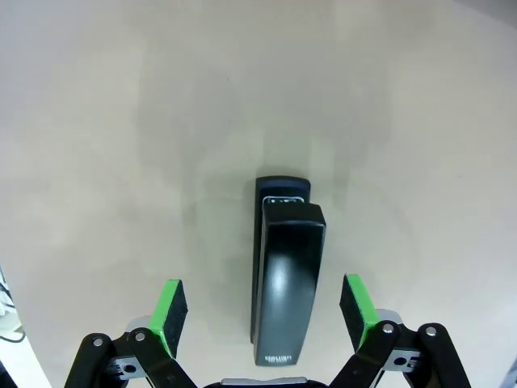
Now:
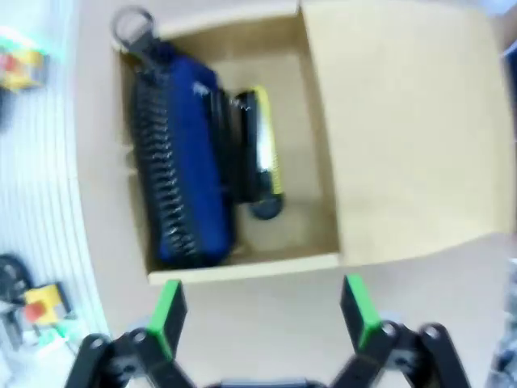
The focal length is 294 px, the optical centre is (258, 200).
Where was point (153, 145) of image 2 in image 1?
out of view
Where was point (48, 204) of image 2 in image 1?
out of view
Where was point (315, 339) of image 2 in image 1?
[367, 130]
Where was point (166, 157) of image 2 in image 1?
out of view
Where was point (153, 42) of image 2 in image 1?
out of view
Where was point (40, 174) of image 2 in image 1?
out of view
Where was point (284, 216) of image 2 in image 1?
out of view
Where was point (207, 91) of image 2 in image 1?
out of view
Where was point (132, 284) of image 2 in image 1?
[38, 17]
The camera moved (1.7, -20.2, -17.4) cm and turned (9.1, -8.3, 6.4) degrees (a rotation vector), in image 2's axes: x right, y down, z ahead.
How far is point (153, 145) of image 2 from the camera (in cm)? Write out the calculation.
Match in image 1: out of view, so can't triangulate
Depth ~ 23.5 cm
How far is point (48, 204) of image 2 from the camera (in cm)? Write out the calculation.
Match in image 1: out of view, so can't triangulate
Depth ~ 50.2 cm
